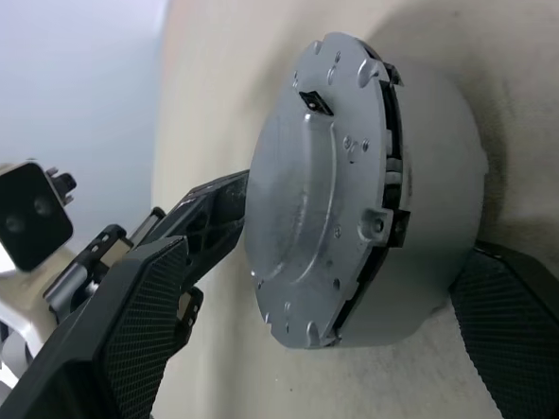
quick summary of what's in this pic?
A grey cylindrical part with a metal face lies on a beige surface between black ridged gripper fingers, with part of another device at the left edge.
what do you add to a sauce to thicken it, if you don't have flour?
Cornstarch mixed with cold water
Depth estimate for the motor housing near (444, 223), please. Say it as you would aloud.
Eighty millimetres
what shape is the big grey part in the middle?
It's a short, wide cylinder with a round, flat-rimmed face.
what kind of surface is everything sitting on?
It's a plain beige surface with a few small specks and marks.
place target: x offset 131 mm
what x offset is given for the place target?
The x offset is 131 mm.
